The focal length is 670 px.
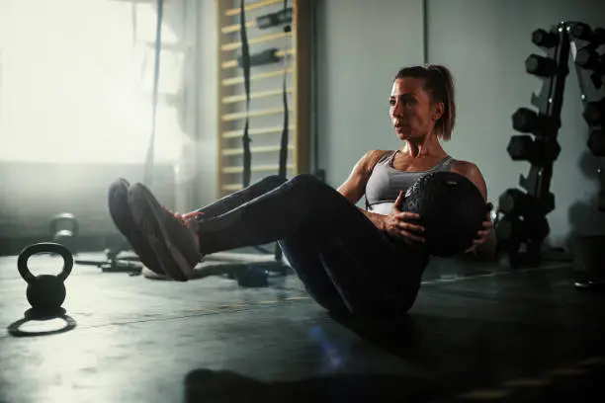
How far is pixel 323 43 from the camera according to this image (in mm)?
5359

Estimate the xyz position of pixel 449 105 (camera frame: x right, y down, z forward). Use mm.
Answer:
(418, -274, 1895)

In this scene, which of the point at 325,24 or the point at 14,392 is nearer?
the point at 14,392

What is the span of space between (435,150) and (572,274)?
5.76 ft

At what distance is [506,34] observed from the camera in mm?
4281

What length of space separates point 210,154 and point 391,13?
7.20ft

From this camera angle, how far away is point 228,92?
19.4 ft

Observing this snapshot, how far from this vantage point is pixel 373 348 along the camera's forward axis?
61.7 inches

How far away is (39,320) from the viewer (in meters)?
2.07

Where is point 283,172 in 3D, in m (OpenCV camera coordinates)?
(-0.07, -0.11, 2.48)

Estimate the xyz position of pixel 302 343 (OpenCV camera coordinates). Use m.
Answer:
(0.00, 0.35, 1.65)

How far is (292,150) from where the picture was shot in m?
5.42

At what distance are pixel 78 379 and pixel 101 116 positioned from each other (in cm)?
448

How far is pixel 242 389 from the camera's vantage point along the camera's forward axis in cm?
121

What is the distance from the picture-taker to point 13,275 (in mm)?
3604

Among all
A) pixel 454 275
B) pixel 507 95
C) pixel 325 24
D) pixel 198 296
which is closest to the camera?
pixel 198 296

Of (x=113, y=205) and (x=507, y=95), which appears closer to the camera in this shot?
(x=113, y=205)

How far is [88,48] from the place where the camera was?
5.49 meters

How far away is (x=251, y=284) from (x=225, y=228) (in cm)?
158

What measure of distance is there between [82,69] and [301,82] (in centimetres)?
179

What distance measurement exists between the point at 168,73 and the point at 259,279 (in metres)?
3.69

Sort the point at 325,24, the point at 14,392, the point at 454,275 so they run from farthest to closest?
the point at 325,24 → the point at 454,275 → the point at 14,392

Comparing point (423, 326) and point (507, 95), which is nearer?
point (423, 326)
